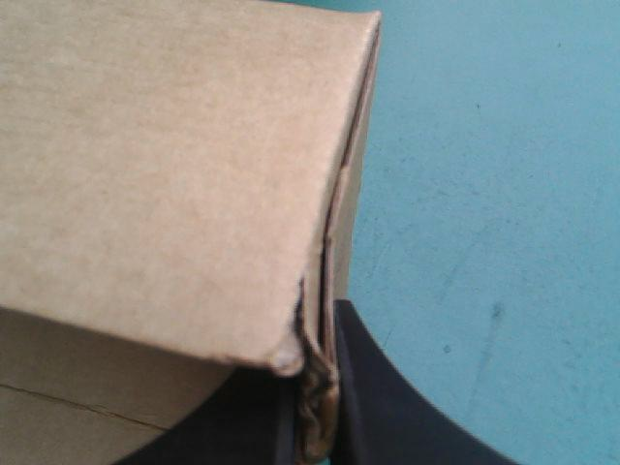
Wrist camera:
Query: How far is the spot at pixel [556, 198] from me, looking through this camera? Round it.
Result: 31 centimeters
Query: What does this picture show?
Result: It shows a close-up of brown cardboard with a dark gripper-like shape at its edge, against a plain blue-green surface.
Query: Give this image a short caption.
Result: Close-up of a cardboard edge over a blue-green surface.
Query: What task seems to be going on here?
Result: A gripper seems to be handling or reaching for a piece of brown cardboard.
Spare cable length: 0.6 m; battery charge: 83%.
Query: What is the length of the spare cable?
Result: The spare cable is 0.6 m long.
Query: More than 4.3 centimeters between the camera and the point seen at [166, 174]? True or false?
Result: true
